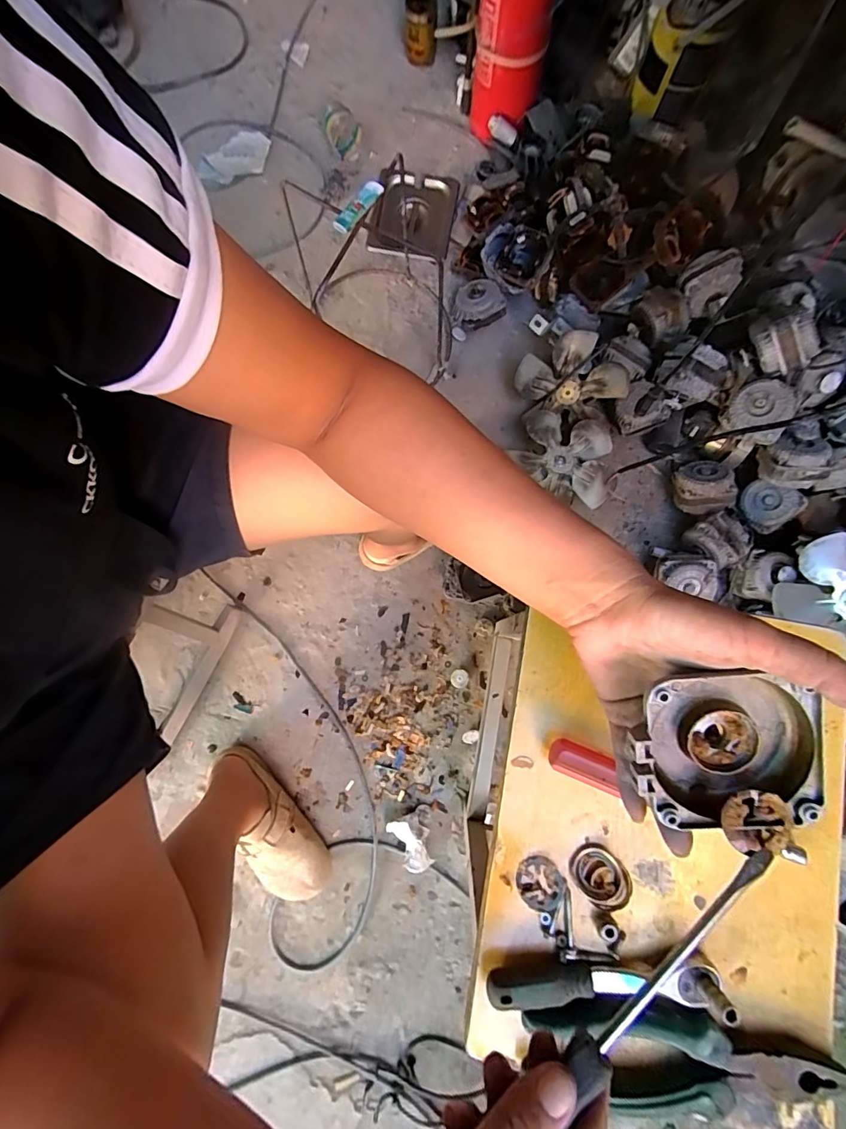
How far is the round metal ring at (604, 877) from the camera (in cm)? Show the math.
Endpoints: (576, 849), (626, 905)
Actual span ~ 5.3 cm
Span in the image = sqrt((626 - 576)**2 + (905 - 849)**2) = 75 px
Focal length ~ 470 px
Depth = focal length * actual span / span in the image = 470 * 5.3 / 75 = 33.2 cm
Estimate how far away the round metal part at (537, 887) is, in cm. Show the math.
Endpoints: (540, 854), (540, 914)
Actual span ~ 4.3 cm
Span in the image = 914 - 854 = 60 px
Depth = focal length * actual span / span in the image = 470 * 4.3 / 60 = 33.7 cm
